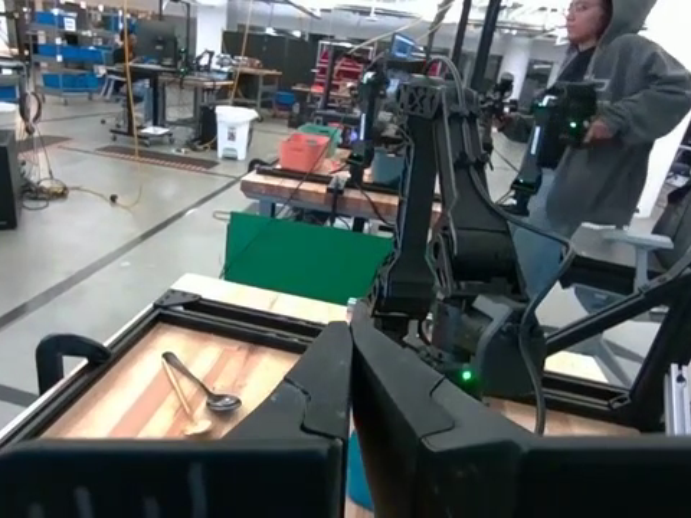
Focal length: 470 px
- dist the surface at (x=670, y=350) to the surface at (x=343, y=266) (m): 1.2
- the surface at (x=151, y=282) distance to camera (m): 2.6
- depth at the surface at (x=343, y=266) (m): 1.7
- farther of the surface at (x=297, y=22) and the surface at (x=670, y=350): surface at (x=297, y=22)
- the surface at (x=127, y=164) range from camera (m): 4.8
